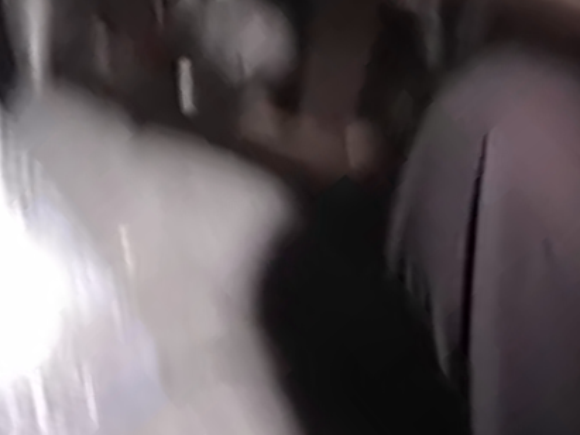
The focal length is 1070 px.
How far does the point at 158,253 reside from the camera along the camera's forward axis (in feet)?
2.97

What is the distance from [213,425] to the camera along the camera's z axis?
34.60 inches

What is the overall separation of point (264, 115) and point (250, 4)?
157 millimetres

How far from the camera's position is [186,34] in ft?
2.38

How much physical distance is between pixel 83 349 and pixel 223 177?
38.8cm

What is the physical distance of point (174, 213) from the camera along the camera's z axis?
920mm

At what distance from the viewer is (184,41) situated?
0.73 m

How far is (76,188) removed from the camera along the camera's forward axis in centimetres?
89.6

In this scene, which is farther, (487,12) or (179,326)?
(179,326)

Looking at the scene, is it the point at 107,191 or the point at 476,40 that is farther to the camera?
the point at 107,191

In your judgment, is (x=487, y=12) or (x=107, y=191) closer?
(x=487, y=12)

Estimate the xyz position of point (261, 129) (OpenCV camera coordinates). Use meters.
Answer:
(-0.021, -0.066, 0.807)

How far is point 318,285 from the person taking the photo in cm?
84.9

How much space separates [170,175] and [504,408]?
1.567 feet

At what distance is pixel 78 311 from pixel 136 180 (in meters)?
0.36

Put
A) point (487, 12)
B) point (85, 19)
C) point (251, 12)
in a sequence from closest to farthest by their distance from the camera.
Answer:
point (487, 12)
point (251, 12)
point (85, 19)

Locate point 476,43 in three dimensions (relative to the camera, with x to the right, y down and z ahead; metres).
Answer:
(0.098, -0.093, 0.580)

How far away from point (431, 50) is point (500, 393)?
18.4 cm

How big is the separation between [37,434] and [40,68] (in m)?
0.27

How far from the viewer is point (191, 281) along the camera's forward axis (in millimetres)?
907

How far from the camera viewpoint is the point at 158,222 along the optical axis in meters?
0.91

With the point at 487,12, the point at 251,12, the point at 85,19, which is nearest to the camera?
the point at 487,12

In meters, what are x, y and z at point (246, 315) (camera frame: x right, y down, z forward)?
(-0.037, 0.083, 0.909)
